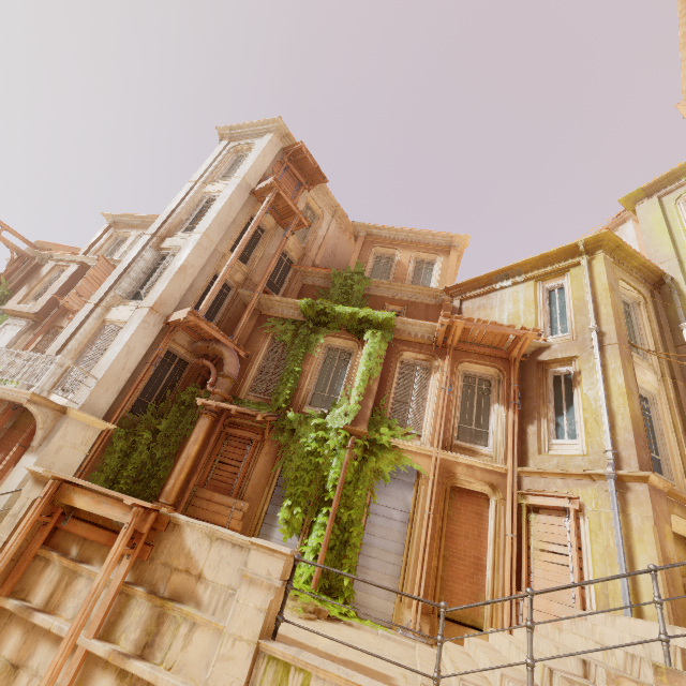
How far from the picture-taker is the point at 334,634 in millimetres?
6578

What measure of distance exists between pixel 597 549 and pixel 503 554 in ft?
7.18

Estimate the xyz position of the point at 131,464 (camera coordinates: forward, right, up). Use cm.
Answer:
(1029, -635, -365)

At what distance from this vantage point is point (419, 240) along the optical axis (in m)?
19.0

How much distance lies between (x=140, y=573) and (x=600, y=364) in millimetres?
11982

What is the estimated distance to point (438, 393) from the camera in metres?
11.8

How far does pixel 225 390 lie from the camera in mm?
11547

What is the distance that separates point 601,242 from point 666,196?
6125 millimetres

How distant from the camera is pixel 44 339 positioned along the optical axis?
59.8ft

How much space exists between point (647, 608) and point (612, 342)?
664 cm

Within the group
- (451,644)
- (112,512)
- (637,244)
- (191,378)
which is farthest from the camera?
(637,244)

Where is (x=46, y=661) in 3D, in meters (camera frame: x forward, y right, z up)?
(4.74, -4.10, -4.41)

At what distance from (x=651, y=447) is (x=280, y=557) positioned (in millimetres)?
10942

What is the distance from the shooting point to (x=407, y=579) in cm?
912

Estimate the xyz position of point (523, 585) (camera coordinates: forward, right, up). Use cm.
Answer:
(862, 454, -610)

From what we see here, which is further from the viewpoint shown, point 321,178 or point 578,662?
point 321,178

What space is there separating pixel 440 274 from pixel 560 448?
1017 cm

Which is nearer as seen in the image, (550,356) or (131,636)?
(131,636)

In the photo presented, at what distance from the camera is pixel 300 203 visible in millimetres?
18844

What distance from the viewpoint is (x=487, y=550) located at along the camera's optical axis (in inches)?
379

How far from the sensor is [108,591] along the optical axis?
4.98 m

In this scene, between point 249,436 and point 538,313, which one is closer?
point 249,436

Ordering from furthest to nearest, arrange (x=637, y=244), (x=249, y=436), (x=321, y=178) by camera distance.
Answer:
(x=637, y=244), (x=321, y=178), (x=249, y=436)
